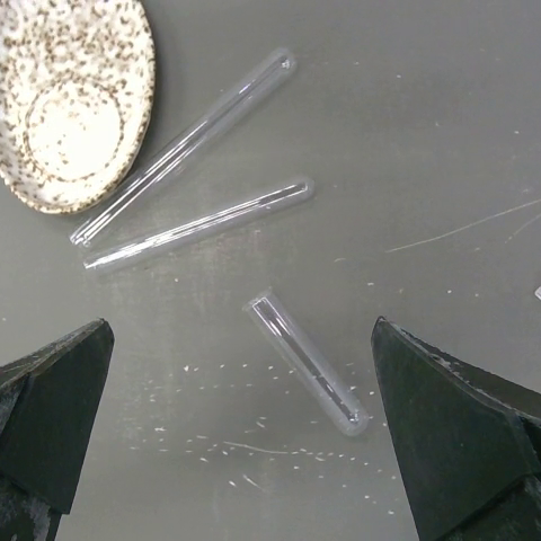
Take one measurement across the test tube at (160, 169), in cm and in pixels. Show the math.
Physical size ≈ 18.4 cm
Opposite edges: (75, 244), (292, 55)
Apparent size = sqrt((292 - 75)^2 + (244 - 55)^2) = 288 px
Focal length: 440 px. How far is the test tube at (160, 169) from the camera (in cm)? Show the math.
Depth = focal length * physical size / apparent size = 440 * 18.4 / 288 = 28.1 cm
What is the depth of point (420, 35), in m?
0.279
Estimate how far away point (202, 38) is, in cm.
28.5
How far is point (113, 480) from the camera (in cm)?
27.3
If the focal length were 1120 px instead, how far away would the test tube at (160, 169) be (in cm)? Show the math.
Depth = focal length * physical size / apparent size = 1120 * 18.4 / 288 = 71.6 cm
